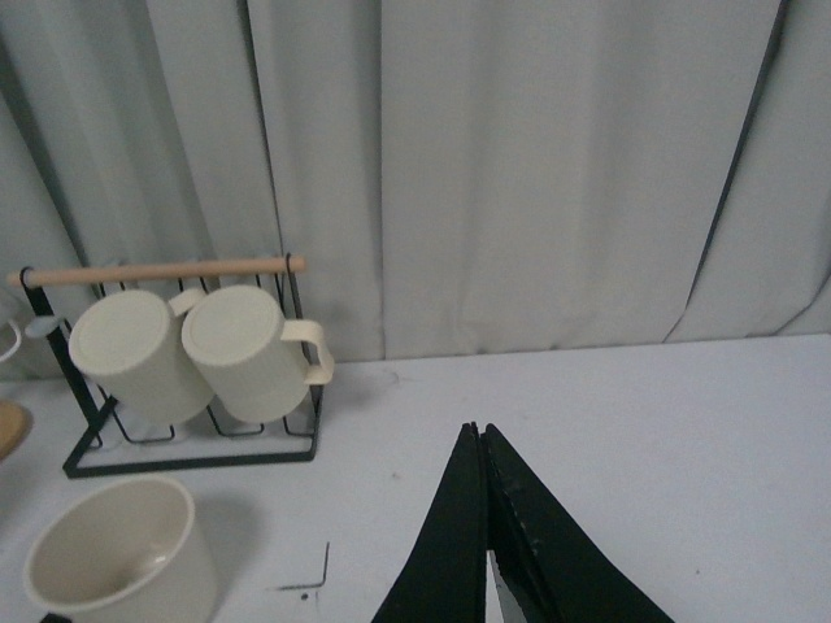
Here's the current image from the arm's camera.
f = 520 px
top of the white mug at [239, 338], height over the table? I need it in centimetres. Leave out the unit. 17.0
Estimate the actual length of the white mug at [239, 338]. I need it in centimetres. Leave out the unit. 11.6
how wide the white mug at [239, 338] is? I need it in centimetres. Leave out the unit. 7.9
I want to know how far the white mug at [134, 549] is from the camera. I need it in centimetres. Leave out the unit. 37.4
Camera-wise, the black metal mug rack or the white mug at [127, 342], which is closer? white mug
